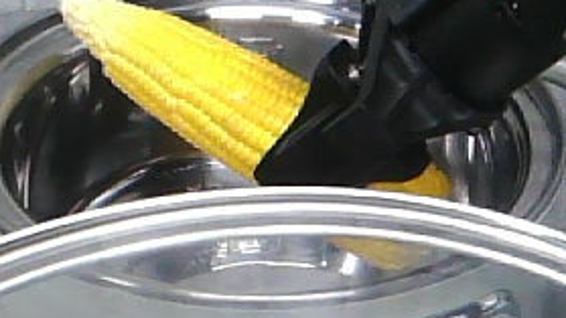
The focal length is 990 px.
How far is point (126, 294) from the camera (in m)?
0.295
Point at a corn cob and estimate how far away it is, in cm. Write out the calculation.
Location: (205, 86)
Endpoints: (145, 109), (196, 26)
Apparent size = √((196 − 145)² + (109 − 26)²) = 97 px
True size ≈ 4.0 cm
Distance = focal length × true size ÷ apparent size = 990 × 4.0 ÷ 97 = 40.8 cm
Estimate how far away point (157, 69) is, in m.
0.401
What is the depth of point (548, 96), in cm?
41.4
